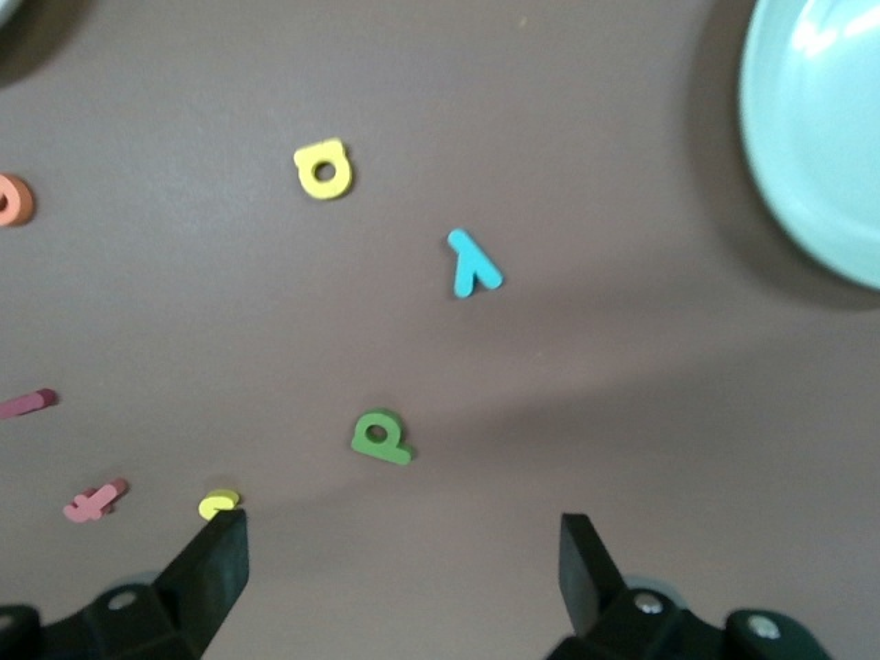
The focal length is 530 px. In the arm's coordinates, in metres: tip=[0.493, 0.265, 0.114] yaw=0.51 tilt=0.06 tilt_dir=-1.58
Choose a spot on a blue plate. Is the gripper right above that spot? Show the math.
Blue plate: at (811, 58)
Going straight down, the gripper lands at: (427, 406)
Gap right in the image ≈ 0.178 m
Gap up in the image ≈ 0.167 m
Image right, in the arm's axes = (cos(yaw), sin(yaw)) = (cos(0.51), sin(0.51)) = (0.873, 0.488)
Image up, in the arm's axes = (-sin(yaw), cos(yaw)) = (-0.488, 0.873)
Move = gap right × image right + gap up × image up = 0.178 × (0.873, 0.488) + 0.167 × (-0.488, 0.873) = (0.074, 0.233) m
Target = tip + move = (0.493, 0.265) + (0.074, 0.233) = (0.567, 0.498) m
Distance to move = √(0.074² + 0.233²) = 0.244 m
Lined up (within 0.02 m)? 0.244 ≥ 0.02, so no
